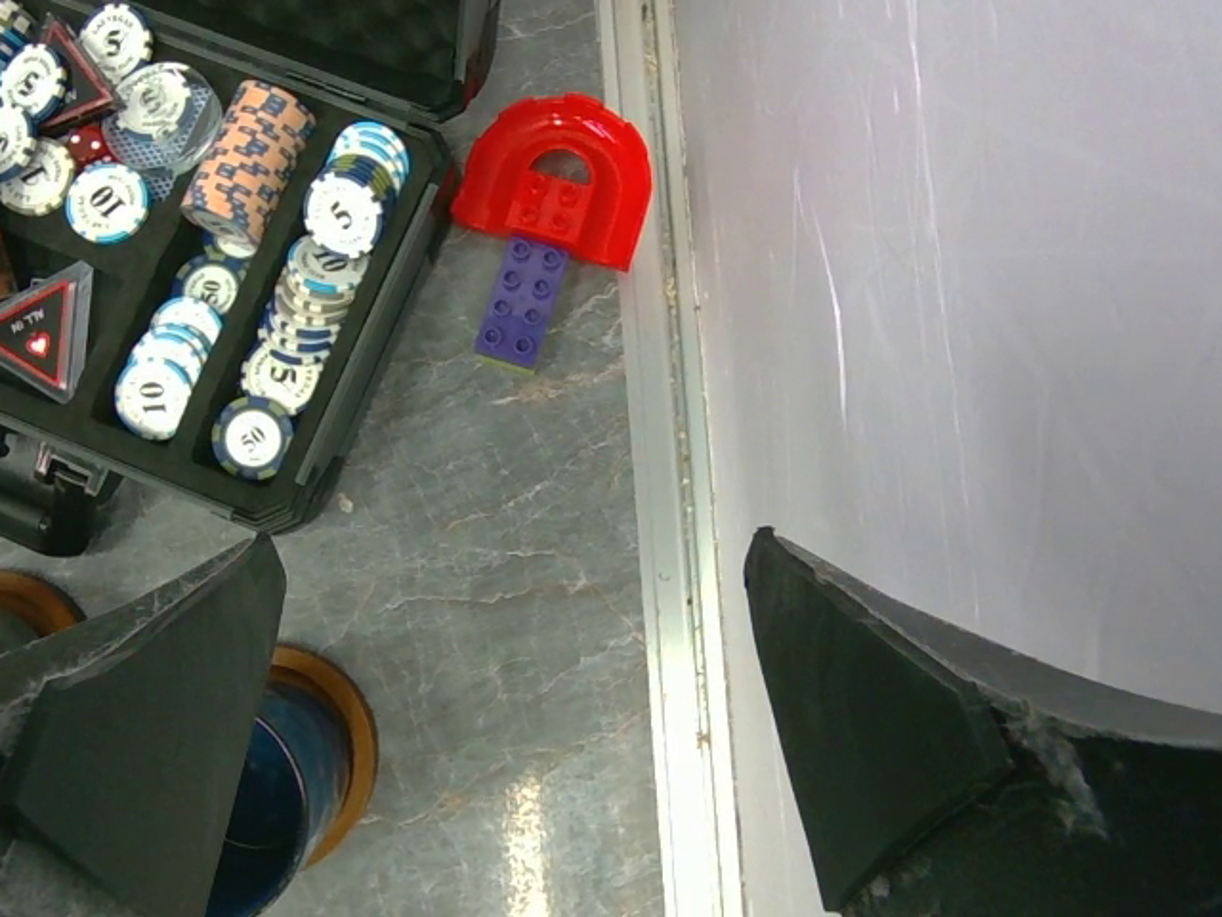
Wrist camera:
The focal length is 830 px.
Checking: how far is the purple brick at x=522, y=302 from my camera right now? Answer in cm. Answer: roughly 42 centimetres
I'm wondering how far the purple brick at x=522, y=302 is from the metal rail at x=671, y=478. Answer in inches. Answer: roughly 5 inches
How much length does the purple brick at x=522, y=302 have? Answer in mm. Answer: roughly 63 millimetres
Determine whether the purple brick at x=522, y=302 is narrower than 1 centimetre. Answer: no
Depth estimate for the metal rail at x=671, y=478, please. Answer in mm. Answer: roughly 427 millimetres
